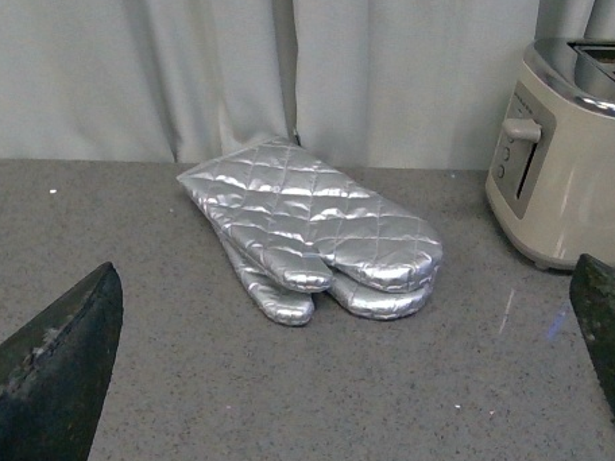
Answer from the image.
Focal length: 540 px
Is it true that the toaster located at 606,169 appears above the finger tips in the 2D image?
yes

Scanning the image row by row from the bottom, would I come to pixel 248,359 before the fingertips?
yes

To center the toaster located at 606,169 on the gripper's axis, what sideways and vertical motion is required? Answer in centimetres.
25.3 centimeters to the right, 15.0 centimeters down

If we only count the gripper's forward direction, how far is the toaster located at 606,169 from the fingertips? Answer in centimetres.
about 30.8 centimeters

